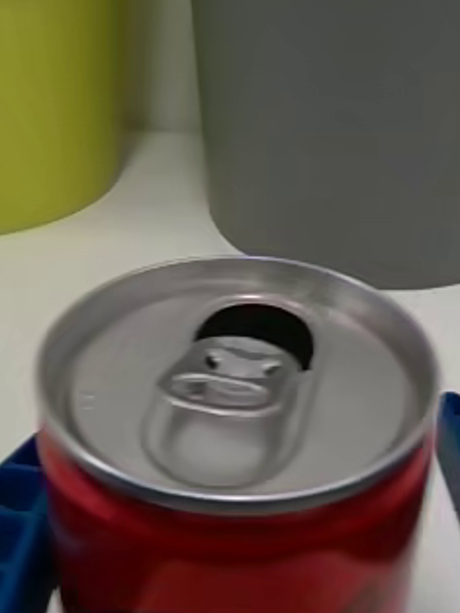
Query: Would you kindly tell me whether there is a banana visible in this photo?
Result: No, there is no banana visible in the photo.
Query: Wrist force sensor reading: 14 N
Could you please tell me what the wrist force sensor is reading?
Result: The wrist force sensor is reading 14 N.
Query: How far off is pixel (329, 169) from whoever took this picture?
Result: 303mm
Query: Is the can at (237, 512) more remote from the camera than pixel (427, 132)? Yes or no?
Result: no
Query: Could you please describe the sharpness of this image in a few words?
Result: Somewhat soft and slightly blurry.
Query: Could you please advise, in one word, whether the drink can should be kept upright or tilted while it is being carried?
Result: Upright
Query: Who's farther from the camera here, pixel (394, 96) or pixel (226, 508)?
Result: pixel (394, 96)
